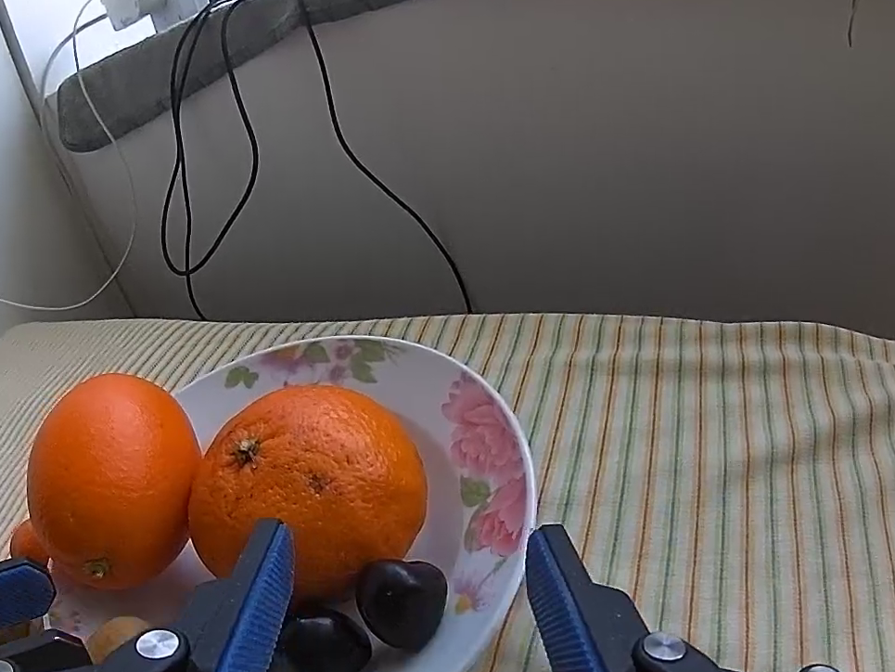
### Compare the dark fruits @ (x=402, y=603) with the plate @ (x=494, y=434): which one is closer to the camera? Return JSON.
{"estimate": "dark fruits"}

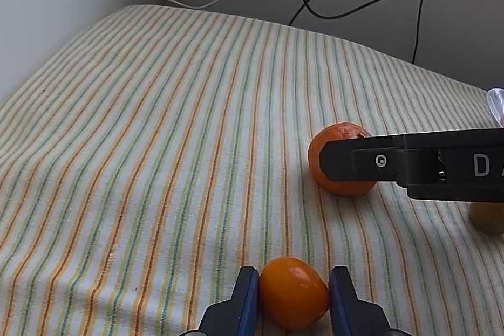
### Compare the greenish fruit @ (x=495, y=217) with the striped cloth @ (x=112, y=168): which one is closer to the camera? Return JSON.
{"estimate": "striped cloth"}

